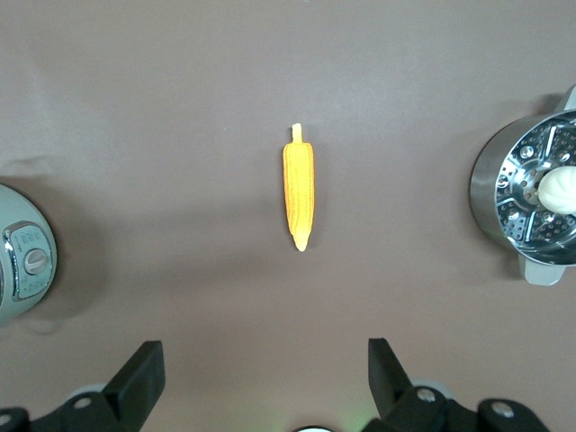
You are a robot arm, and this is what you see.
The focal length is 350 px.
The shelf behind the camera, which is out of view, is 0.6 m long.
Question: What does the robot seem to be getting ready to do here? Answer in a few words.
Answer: Possibly pick up a toy

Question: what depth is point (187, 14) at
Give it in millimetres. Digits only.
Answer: 544

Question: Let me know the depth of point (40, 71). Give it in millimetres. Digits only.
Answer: 564

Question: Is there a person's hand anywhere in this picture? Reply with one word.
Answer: No

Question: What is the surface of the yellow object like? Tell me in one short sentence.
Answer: It is covered in rows of small kernel-like bumps.

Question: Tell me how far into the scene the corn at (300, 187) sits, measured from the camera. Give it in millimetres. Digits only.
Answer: 544

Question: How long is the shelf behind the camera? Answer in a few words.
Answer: 0.6 m

